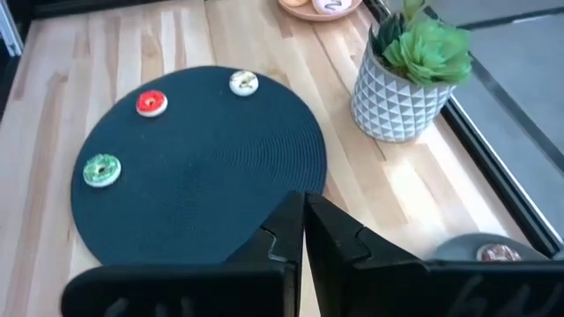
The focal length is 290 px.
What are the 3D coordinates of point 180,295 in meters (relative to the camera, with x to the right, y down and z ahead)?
(-0.012, 0.016, 0.033)

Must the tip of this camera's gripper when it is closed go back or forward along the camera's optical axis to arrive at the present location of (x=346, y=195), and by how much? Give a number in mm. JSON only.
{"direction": "forward", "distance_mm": 296}

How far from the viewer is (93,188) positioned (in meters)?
0.41

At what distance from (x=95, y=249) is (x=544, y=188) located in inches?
70.10

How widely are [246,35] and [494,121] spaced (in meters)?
1.56

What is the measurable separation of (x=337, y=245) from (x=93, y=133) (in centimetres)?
50.7

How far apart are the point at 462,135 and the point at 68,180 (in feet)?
1.99

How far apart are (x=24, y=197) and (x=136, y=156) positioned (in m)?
0.16

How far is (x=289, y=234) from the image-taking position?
7.0 cm

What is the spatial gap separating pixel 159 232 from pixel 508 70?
7.118ft

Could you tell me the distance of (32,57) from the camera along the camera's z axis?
56.0cm

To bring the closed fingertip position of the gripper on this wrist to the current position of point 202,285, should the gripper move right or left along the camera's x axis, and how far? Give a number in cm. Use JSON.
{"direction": "left", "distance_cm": 2.0}

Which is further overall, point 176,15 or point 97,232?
point 176,15

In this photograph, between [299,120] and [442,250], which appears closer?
[442,250]

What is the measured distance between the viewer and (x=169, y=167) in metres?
0.43

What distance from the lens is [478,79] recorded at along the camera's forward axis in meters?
1.70

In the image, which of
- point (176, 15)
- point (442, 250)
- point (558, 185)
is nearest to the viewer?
point (442, 250)

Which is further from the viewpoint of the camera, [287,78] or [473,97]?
[473,97]

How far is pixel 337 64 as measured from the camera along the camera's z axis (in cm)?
54.1

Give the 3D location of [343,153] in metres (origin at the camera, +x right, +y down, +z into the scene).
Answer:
(0.097, -0.005, 0.441)

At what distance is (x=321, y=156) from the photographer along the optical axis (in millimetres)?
434

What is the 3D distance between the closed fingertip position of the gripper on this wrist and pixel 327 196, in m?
0.30

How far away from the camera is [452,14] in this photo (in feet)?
6.63

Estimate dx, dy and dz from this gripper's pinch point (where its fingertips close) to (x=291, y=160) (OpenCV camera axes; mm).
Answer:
(6, -13, 322)

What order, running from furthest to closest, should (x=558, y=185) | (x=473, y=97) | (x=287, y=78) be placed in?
(x=473, y=97)
(x=558, y=185)
(x=287, y=78)

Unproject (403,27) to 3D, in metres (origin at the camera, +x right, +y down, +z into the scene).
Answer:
(0.150, -0.157, 0.346)

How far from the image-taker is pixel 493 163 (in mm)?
414
